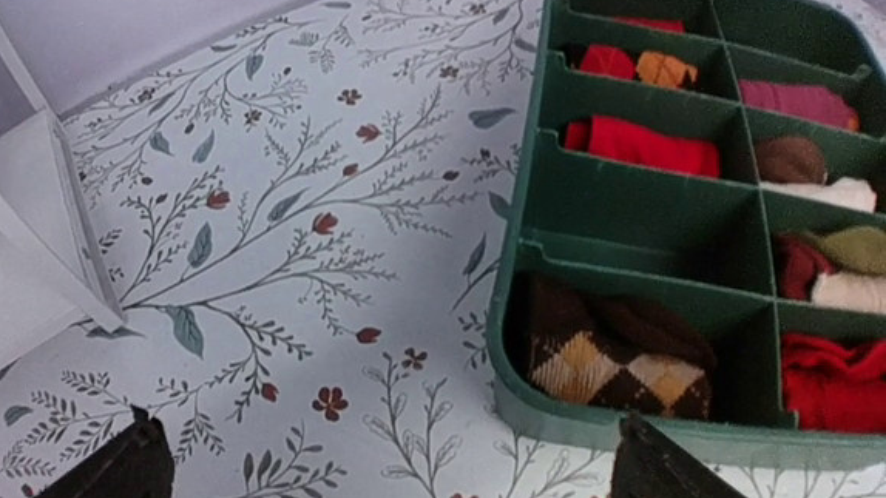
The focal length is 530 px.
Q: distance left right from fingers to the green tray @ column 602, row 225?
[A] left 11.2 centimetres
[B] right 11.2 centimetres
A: B
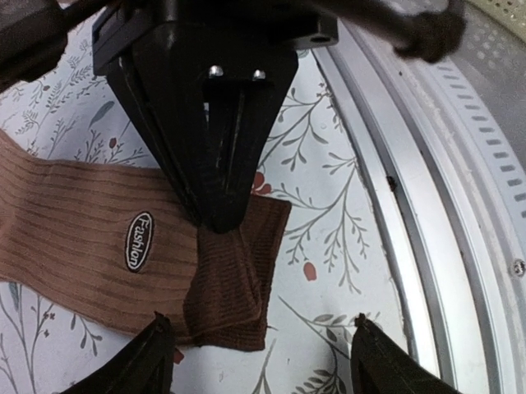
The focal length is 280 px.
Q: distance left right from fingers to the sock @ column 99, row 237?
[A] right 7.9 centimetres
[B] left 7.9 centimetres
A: B
